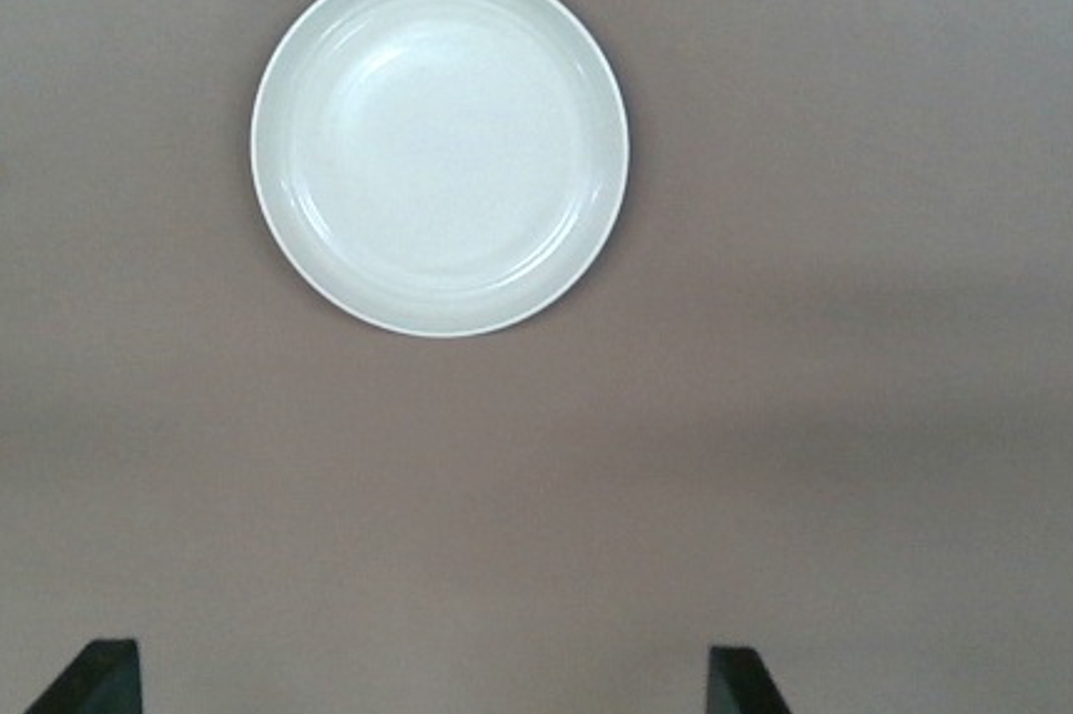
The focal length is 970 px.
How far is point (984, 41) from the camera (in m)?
0.52
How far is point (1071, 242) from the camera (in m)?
0.54
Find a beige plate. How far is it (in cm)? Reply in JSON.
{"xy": [436, 148], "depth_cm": 52.5}
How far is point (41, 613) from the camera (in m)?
0.60
